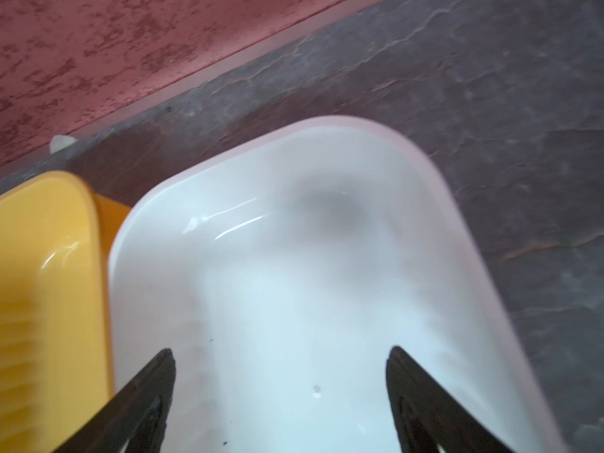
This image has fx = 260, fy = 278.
In the left-right direction, the yellow tub located at (16, 361) is displaced from the claw by 22 cm to the left.
Right now, the white container located at (298, 257) is 8 cm from the gripper tips.
